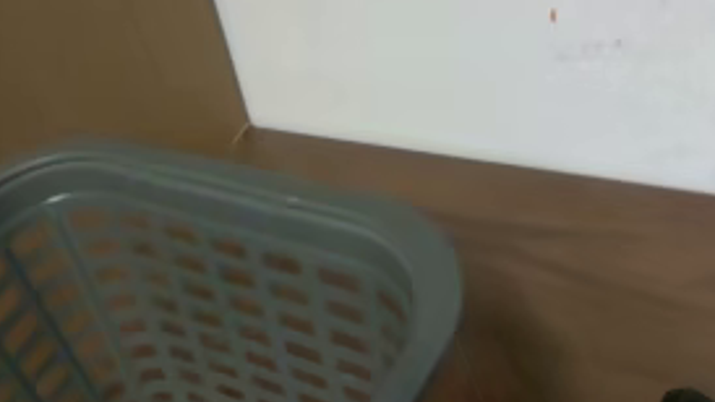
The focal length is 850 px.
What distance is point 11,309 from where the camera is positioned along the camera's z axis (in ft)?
1.632

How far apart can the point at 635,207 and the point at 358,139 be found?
28.2cm

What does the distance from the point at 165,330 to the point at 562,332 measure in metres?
0.310

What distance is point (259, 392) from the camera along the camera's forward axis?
1.779 feet

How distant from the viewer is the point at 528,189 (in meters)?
0.801

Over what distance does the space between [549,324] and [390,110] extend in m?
0.275

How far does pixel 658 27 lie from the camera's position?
67.5cm

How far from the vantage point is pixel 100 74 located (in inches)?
28.34

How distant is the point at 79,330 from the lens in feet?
1.773

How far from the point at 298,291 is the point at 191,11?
0.438m

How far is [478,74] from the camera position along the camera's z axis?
0.775 m

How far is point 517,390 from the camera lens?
647mm

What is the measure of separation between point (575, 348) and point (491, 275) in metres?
0.097

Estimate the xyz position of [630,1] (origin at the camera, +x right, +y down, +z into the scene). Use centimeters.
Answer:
(21.2, -15.7, 67.0)

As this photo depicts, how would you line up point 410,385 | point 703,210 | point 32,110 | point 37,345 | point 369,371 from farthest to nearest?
1. point 703,210
2. point 32,110
3. point 37,345
4. point 369,371
5. point 410,385

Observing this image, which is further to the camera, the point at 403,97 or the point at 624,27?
the point at 403,97

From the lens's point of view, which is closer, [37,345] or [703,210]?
[37,345]

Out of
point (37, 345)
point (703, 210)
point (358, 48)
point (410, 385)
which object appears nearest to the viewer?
point (410, 385)

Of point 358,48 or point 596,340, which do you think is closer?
point 596,340

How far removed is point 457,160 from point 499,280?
0.164 meters

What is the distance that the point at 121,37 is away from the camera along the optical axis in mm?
735

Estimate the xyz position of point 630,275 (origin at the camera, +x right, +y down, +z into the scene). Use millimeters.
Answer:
(218, 59, 709)

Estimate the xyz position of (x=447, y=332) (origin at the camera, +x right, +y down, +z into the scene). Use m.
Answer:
(0.034, 0.051, 0.339)
